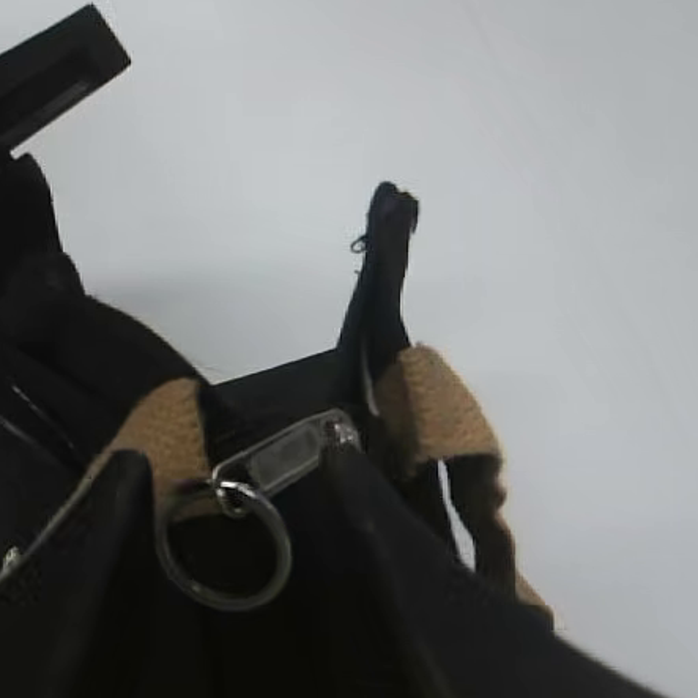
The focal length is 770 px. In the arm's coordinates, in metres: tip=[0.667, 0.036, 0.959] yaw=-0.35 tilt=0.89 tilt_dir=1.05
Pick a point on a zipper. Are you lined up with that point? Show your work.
Zipper: at (282, 457)
Spot straight below the gripper: (214, 539)
Offset right in the picture ≈ 0.012 m
Offset up in the picture ≈ 0.014 m
Picture right, in the arm's axes = (cos(yaw), sin(yaw)) = (cos(-0.35), sin(-0.35)) = (0.939, -0.343)
Picture up, in the arm's axes = (-sin(yaw), cos(yaw)) = (0.343, 0.939)
Move = offset right · picture right + offset up · picture up = 0.012 · (0.939, -0.343) + 0.014 · (0.343, 0.939) = (0.016, 0.009) m
Target = tip + move = (0.667, 0.036) + (0.016, 0.009) = (0.683, 0.045) m
Distance to move = √(0.016² + 0.009²) = 0.018 m
Lined up (within 0.02 m)? 0.018 < 0.02, so yes
